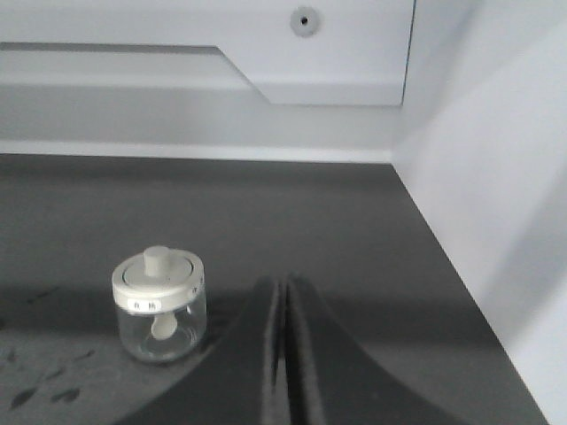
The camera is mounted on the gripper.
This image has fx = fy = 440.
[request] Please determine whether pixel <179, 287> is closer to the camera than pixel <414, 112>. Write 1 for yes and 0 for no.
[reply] 1
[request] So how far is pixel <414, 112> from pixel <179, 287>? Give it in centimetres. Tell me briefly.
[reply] Roughly 58 centimetres.
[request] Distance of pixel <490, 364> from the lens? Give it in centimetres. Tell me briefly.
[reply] 40 centimetres from the camera.
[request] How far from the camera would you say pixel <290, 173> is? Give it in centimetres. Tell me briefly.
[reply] That's 86 centimetres.
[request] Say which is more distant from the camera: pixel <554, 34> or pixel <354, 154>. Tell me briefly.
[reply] Pixel <354, 154> is further away.
